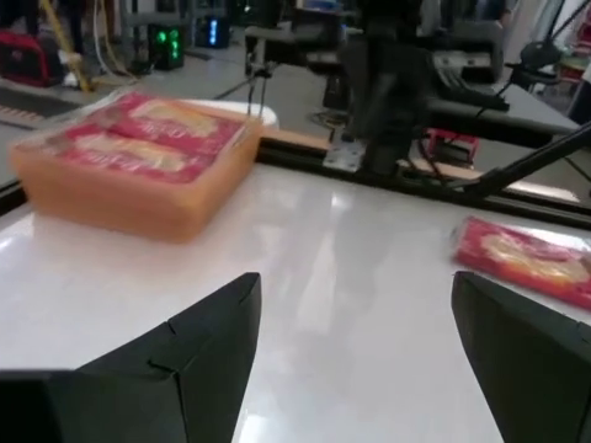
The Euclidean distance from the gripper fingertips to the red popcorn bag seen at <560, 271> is 40.4cm.
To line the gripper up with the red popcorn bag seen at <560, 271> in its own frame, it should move 24.8cm to the right and 13.6cm down.
